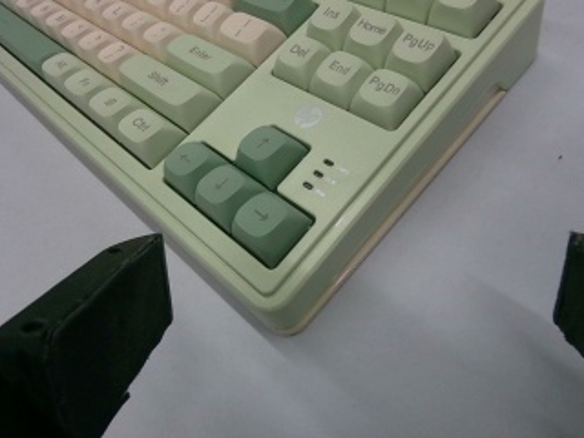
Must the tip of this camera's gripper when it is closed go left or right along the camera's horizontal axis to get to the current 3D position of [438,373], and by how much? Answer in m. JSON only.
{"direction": "right", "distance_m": 0.023}

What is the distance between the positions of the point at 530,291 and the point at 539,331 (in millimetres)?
12

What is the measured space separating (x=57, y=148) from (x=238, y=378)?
0.151m

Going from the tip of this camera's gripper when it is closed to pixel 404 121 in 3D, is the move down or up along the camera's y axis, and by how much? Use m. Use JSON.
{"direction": "up", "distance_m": 0.037}

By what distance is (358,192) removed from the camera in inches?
4.61

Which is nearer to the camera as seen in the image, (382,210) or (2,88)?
(382,210)

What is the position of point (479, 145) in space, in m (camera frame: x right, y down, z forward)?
(0.069, -0.027, 0.141)

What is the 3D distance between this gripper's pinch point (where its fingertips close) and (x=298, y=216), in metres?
0.018

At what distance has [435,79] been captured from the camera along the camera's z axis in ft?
0.415

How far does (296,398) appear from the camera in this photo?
0.374ft

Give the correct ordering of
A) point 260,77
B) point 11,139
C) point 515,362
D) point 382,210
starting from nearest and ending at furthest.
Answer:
point 515,362
point 382,210
point 260,77
point 11,139

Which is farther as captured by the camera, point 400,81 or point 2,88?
point 2,88

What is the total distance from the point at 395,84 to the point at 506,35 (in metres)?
0.044

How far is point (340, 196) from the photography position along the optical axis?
4.64 inches

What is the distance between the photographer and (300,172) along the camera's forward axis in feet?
0.413

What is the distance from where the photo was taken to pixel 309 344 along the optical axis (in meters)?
0.121

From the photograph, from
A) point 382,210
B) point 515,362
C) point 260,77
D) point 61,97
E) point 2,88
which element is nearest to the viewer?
point 515,362

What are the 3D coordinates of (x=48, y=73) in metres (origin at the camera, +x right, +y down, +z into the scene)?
(-0.108, -0.065, 0.186)

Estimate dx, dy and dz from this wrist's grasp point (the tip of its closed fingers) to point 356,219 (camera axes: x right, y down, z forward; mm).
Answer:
(1, -6, 4)

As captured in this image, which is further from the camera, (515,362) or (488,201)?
(488,201)

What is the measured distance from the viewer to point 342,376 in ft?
0.374

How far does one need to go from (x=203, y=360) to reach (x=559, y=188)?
0.129 meters

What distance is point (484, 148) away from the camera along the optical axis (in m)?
0.140

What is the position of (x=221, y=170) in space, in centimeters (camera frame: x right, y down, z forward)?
(-2.2, -1.5, 12.8)

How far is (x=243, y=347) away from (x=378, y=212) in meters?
0.060

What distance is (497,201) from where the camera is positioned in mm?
128

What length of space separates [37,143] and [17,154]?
0.011 meters
